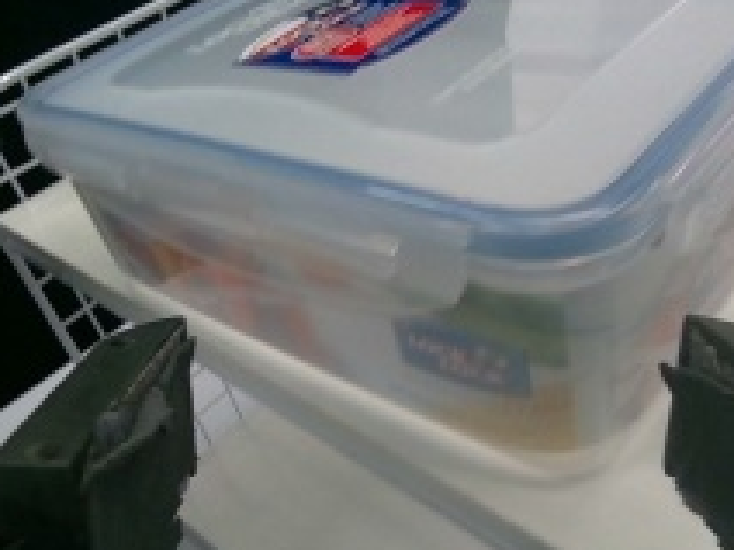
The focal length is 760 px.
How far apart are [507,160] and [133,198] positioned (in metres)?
0.10

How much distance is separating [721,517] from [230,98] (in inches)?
5.53

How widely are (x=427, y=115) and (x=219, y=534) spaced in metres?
0.31

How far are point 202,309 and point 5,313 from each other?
3.422 feet

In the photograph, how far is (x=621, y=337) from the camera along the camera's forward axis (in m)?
0.14

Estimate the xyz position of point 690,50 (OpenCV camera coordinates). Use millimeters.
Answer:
(65, -45, 154)

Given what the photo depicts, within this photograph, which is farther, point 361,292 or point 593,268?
point 361,292

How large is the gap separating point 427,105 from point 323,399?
78mm

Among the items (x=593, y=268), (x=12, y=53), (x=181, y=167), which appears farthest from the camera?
(x=12, y=53)

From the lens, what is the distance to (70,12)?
1.19 meters

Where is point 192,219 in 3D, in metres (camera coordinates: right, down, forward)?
(-0.041, -0.013, 0.180)

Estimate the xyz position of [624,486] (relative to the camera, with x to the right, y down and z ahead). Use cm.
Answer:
(5.2, 4.3, 14.9)

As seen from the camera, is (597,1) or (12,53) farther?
(12,53)

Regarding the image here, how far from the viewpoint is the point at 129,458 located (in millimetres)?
76

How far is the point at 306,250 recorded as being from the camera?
0.15 metres

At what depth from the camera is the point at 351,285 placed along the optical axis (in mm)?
154

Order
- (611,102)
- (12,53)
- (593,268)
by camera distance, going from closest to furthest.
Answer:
(593,268) → (611,102) → (12,53)

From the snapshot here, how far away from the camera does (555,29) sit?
17.6 centimetres

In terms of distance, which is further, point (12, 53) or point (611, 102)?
point (12, 53)

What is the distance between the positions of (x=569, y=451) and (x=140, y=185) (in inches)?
4.60

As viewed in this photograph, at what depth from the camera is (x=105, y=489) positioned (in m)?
0.07

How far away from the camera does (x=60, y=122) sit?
0.675 feet

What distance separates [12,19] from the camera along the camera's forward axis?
1.13 metres
